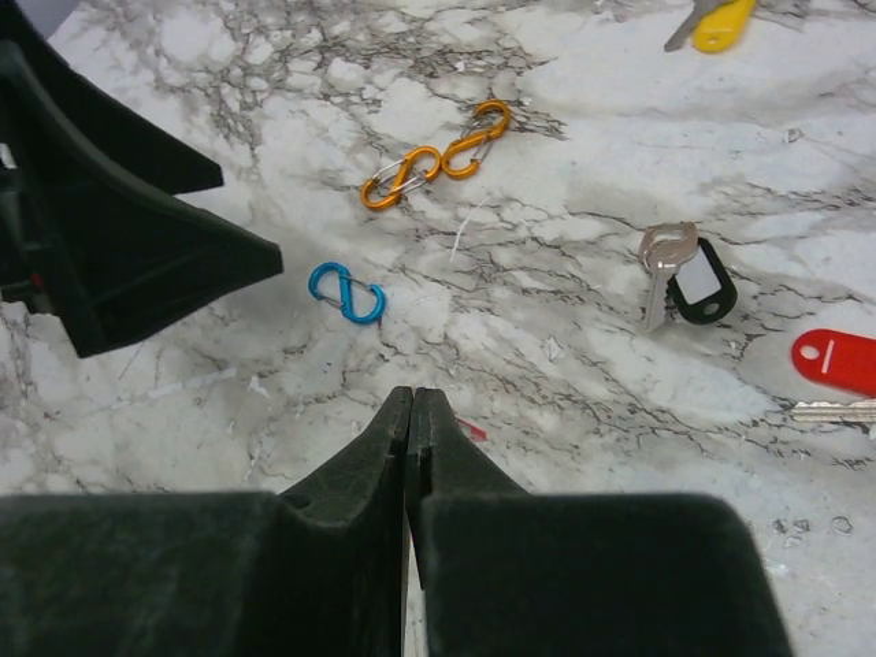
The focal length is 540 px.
**Suppose the picture is reflected across a vertical line. Would the red-tagged key at pixel <835, 359> then sit to the left or right of the black-tagged key at pixel <701, 288>?**
Left

**Suppose the frame gets spun around a half turn. Would the blue clip then be to the right or left of the black-tagged key at pixel <701, 288>?**
Right

**Dragging the mouse pointer from the red-tagged key at pixel <835, 359> to the blue clip in this image, which way would it move, right or left?**
Left

